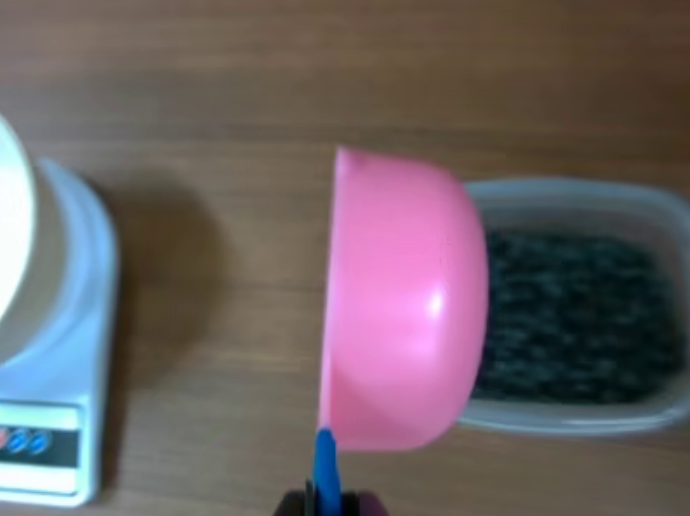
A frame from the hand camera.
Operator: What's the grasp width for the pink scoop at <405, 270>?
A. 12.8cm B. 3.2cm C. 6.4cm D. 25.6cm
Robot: B.
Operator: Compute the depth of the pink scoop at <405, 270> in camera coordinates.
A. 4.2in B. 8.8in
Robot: A.
